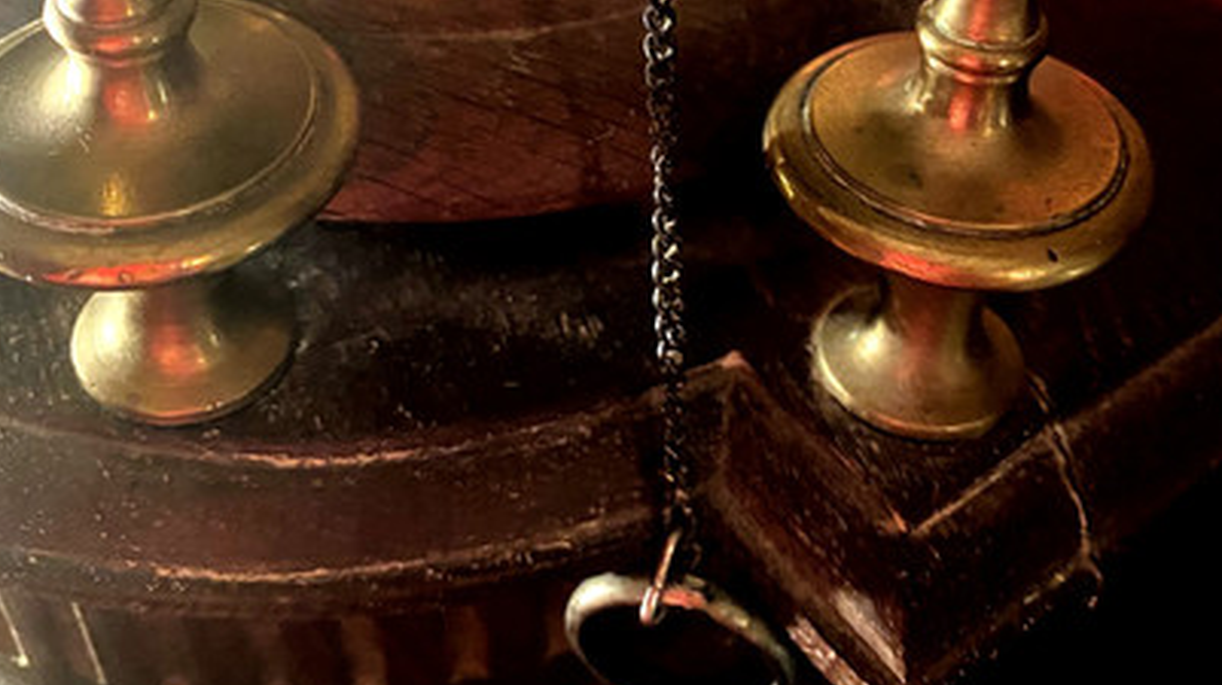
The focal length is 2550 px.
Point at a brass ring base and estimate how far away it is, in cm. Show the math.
Pixel: (181, 348)
Endpoints: (74, 363), (291, 330)
Span in pixels = √((291 − 74)² + (363 − 330)²) = 219 px
Real span ≈ 2.6 cm
Distance from the camera = focal length × real span / span in pixels = 2550 × 2.6 / 219 = 30.3 cm
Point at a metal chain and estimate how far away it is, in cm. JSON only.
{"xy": [665, 141], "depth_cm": 27.9}
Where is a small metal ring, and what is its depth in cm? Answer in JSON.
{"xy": [656, 637], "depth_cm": 32.7}
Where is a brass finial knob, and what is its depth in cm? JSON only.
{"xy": [961, 162], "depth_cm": 28.4}
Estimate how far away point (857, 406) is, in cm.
31.1
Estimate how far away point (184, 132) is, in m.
0.286
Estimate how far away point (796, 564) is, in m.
0.305
